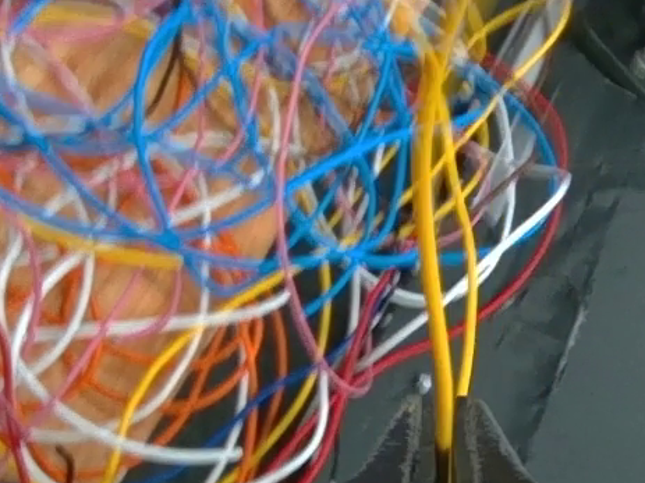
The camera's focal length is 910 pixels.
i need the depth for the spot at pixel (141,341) Roughly 8.6in.
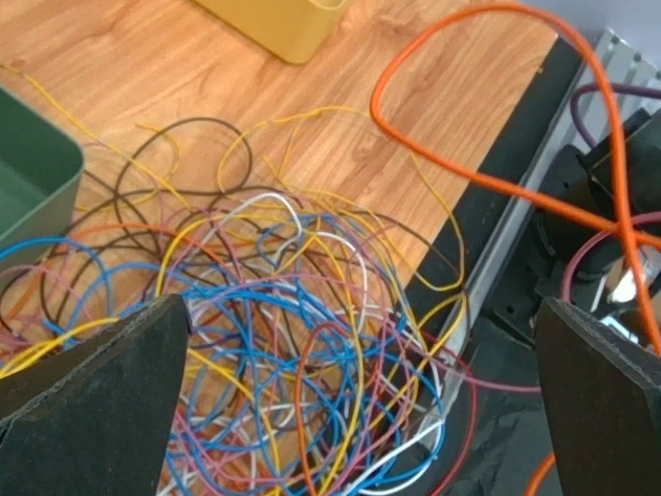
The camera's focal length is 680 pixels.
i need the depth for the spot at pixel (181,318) Roughly 5.8in.
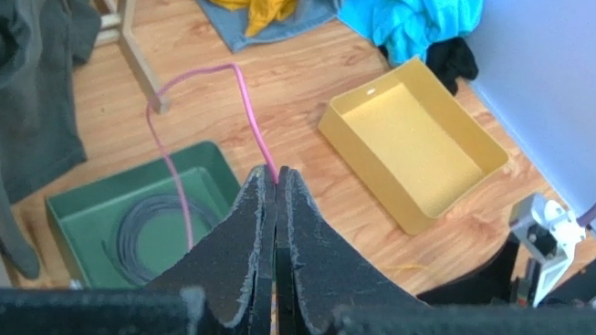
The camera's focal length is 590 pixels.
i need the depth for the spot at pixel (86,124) Roughly 28.2in.
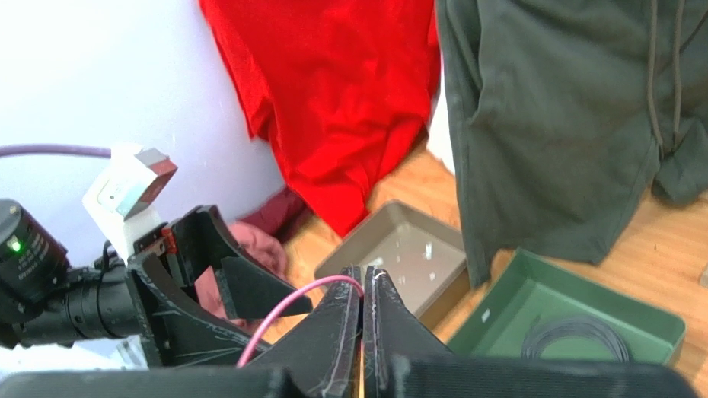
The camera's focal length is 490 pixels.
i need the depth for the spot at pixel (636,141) Roughly 22.7in.
